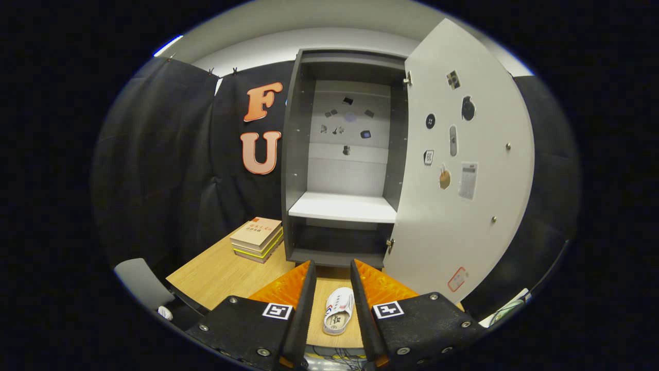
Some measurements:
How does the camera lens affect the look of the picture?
It looks like a fisheye view, with curved lines and dark areas around the edges.
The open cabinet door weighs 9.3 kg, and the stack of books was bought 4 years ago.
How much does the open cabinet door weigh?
The open cabinet door weighs 9.3 kg.
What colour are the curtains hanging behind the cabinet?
The curtains are black.
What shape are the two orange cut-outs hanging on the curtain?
The letters F and U
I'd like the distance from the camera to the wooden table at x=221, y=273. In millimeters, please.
Roughly 500 millimeters
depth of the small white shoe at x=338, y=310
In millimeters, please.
Roughly 354 millimeters
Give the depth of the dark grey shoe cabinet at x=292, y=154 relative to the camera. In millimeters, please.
Roughly 499 millimeters
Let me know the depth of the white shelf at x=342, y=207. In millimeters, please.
Roughly 563 millimeters
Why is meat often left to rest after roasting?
Resting lets the juices settle back into the meat so it stays moist when cut.
